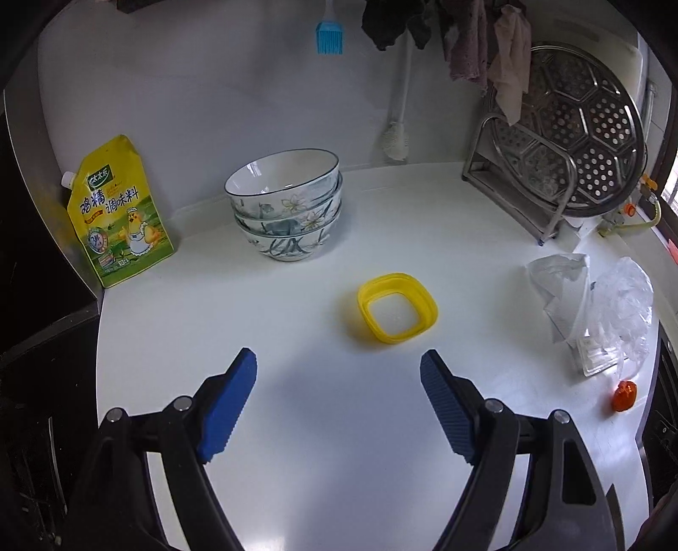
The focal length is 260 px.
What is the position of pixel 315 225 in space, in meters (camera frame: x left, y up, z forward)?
(0.021, 0.055, 0.240)

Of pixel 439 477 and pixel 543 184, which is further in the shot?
pixel 543 184

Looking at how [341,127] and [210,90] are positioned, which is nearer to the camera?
[210,90]

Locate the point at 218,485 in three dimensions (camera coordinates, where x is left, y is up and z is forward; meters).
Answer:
(0.094, -0.158, 0.141)

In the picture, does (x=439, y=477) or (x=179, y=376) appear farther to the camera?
(x=179, y=376)

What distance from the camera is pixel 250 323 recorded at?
24.0 centimetres

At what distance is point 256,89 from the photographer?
0.226m

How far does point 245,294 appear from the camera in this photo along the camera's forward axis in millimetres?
262

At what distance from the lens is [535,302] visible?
0.886ft

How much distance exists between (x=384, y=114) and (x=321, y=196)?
20.9 centimetres

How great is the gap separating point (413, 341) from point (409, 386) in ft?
0.150

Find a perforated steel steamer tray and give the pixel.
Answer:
(585, 127)

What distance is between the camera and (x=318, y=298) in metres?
0.264

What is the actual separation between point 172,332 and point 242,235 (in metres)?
0.155

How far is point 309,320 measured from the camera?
0.246m

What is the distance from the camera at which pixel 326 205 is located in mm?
230

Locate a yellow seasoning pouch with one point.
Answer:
(119, 212)

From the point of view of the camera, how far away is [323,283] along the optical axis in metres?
0.276

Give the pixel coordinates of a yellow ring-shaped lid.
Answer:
[365,305]

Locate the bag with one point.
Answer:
(627, 305)

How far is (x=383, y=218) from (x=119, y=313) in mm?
374
